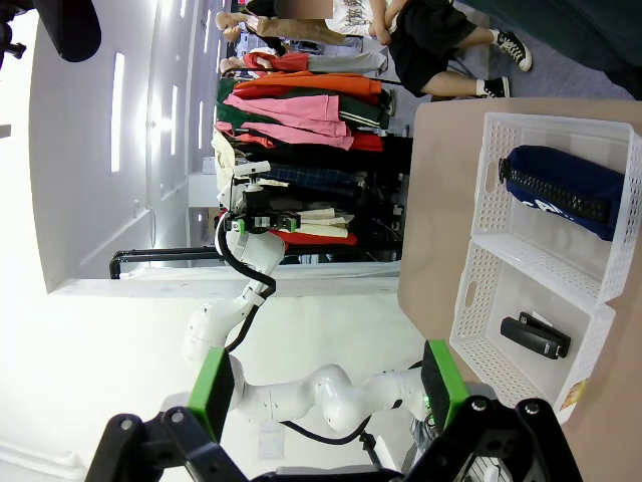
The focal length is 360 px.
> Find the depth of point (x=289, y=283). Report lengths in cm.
223.3cm
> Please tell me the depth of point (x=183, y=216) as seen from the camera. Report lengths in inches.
214.0in
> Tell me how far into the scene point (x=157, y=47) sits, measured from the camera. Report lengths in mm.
3418mm
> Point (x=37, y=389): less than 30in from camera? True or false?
false
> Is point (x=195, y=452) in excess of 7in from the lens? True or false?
false
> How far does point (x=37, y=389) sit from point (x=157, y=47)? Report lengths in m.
3.623m
